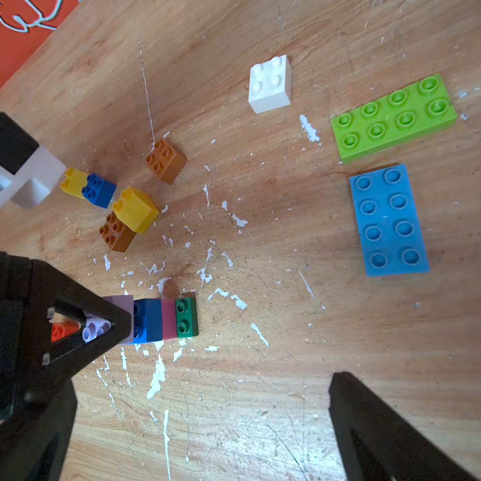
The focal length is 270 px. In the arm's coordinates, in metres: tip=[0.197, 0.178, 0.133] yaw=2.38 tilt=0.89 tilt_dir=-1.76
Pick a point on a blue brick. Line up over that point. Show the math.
Blue brick: pixel (382, 193)
Going straight down, the gripper lands at: (298, 348)
Error right in the image: about 0.063 m
Error up in the image: about 0.095 m
Image right, in the arm's axes = (cos(yaw), sin(yaw)) = (cos(2.38), sin(2.38)) = (-0.724, 0.690)
Image up, in the arm's axes = (-sin(yaw), cos(yaw)) = (-0.690, -0.724)
Move = error right * image right + error up * image up = 0.063 * (-0.724, 0.690) + 0.095 * (-0.690, -0.724) = (-0.111, -0.025) m
New position = tip + move = (0.197, 0.178) + (-0.111, -0.025) = (0.086, 0.153) m
Distance to move = sqrt((-0.111)^2 + (-0.025)^2) = 0.114 m
Lined up before moving (within 0.02 m)? 0.114 >= 0.02, so no
